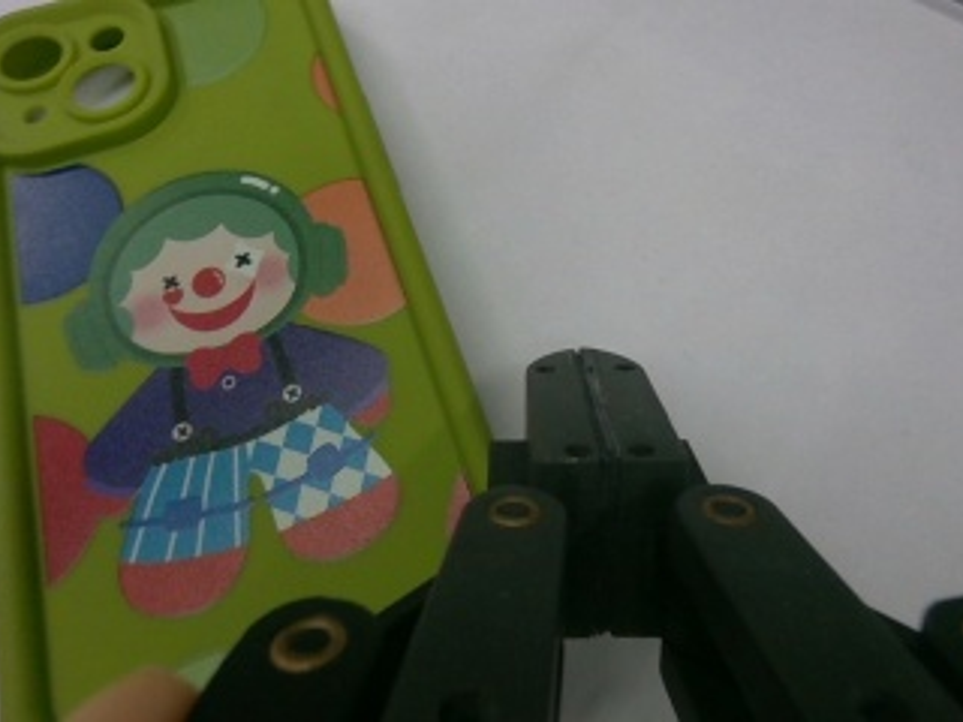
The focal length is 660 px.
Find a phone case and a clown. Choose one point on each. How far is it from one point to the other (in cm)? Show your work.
Phone case: at (233, 413), depth: about 10.9 cm
Clown: at (218, 257), depth: about 12.0 cm
Difference in the image plane: about 2.9 cm
Depth difference = 12.0 - 10.9 = 1.1 cm
Straight-line distance = sqrt(difference in the image plane^2 + depth difference^2) = sqrt(2.9^2 + 1.1^2) = 3.1 cm
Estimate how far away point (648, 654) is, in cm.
9.2
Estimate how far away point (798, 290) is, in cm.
12.9
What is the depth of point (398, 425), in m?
0.11
